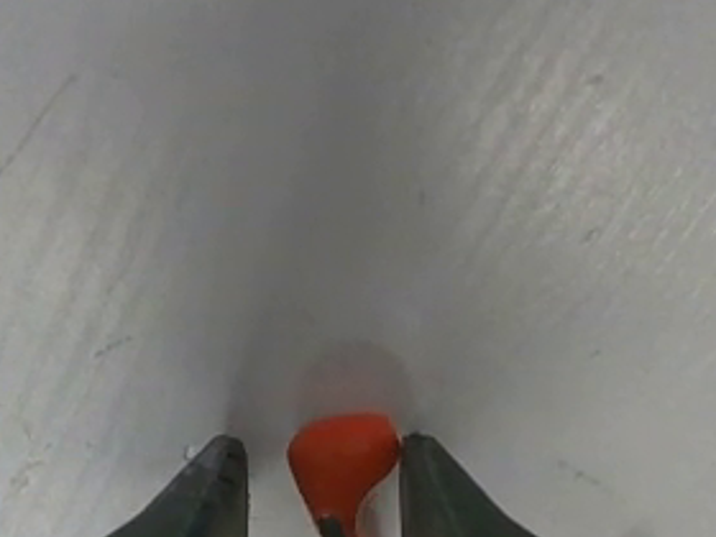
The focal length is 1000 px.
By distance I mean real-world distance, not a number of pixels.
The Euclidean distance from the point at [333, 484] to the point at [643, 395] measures 5 centimeters.
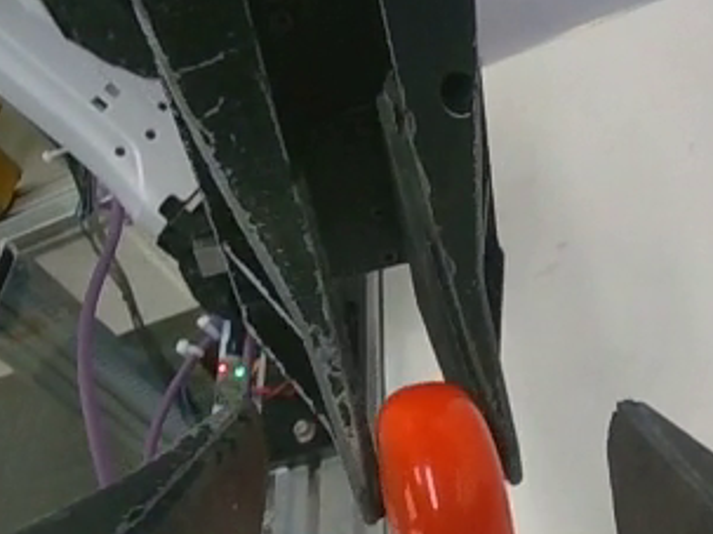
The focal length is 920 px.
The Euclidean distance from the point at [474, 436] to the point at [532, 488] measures 32 centimeters.
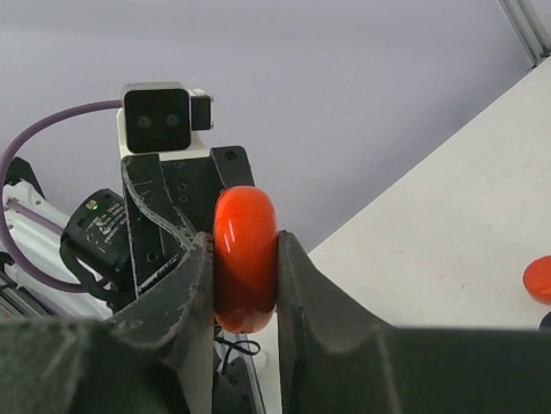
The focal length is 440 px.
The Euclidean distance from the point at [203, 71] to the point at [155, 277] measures 57 centimeters.
